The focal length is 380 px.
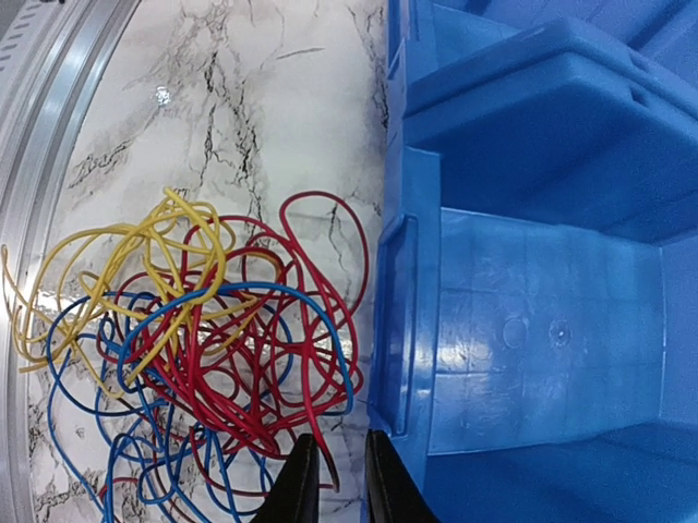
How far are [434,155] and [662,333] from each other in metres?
0.224

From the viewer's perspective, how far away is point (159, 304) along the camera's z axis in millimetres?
159

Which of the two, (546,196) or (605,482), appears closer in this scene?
(605,482)

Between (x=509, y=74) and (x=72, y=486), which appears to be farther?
(x=72, y=486)

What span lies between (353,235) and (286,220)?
3.3cm

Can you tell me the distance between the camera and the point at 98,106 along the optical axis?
0.176 meters

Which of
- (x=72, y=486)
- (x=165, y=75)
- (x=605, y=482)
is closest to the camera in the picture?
(x=605, y=482)

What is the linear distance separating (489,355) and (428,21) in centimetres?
16.4

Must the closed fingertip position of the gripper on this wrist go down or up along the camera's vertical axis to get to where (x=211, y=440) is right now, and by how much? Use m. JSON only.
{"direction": "down", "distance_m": 0.029}

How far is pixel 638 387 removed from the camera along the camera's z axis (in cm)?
18.5

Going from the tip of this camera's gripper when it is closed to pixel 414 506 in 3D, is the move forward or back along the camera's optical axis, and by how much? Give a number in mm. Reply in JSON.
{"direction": "back", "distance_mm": 34}

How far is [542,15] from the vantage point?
20.1 cm

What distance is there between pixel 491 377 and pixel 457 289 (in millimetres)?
49

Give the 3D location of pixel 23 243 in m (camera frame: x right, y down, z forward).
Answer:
(-0.177, -0.008, 0.158)

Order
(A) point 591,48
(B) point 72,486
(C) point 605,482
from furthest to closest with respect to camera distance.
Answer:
(B) point 72,486
(C) point 605,482
(A) point 591,48

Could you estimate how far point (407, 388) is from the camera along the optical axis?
4.62 inches

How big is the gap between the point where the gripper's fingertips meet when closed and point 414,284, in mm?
58

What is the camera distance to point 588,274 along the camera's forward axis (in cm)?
19.4

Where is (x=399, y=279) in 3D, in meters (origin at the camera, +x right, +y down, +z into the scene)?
(0.021, 0.007, 0.132)

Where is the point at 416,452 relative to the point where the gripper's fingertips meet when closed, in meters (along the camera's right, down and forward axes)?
(0.024, 0.013, 0.018)

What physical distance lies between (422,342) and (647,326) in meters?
0.198

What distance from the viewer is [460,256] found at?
0.602 ft

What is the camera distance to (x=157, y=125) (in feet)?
0.587

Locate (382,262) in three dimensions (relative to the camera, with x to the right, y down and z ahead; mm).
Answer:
(17, 1, 151)

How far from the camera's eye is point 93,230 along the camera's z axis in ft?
0.537

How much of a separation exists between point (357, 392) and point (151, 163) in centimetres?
15.4
